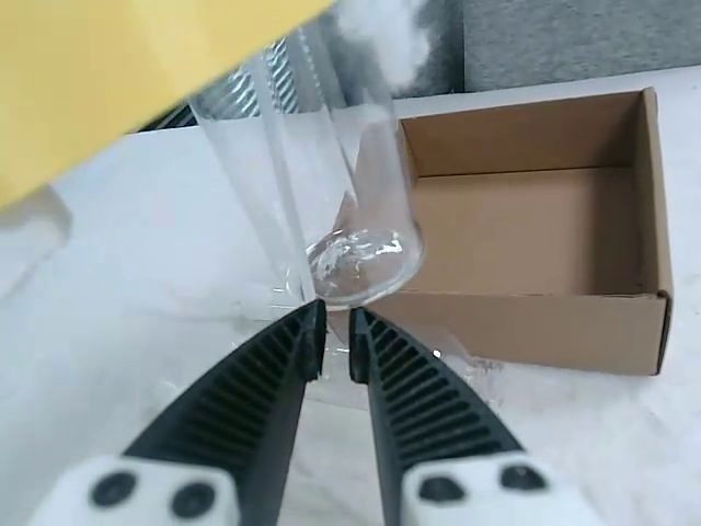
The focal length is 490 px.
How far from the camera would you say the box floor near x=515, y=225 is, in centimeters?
Approx. 33.5 cm.
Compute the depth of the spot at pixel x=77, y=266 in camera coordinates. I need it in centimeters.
Approx. 44.2 cm.
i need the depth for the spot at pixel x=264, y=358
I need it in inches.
Approx. 4.4 in.
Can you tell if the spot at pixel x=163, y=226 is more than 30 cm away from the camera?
Yes.
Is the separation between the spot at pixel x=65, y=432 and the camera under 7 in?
No.
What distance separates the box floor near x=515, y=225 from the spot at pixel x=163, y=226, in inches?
Approx. 12.1 in.
